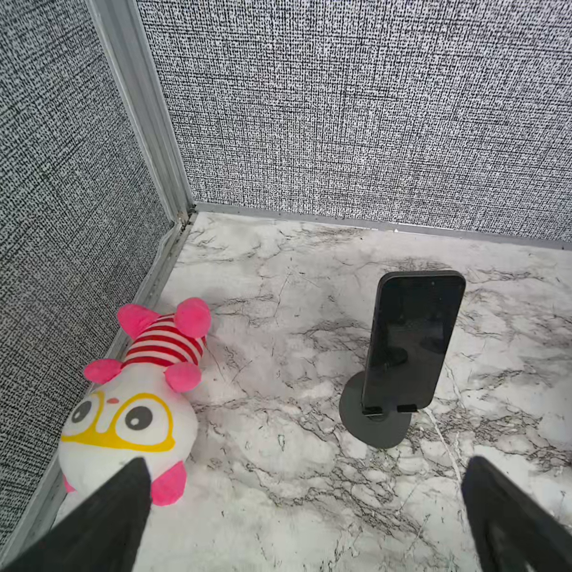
The phone at (419, 299) lies at roughly 0.261 m from the camera.
Width-wise, the phone at (419, 299) comes in at 0.071 m.
As the crow flies, the dark round-based stand at (381, 432) to the plush toy at (133, 420) is 0.256 m.
From where the picture was taken, the plush toy is about 0.288 m away.
The dark round-based stand at (381, 432) is at a depth of 0.363 m.
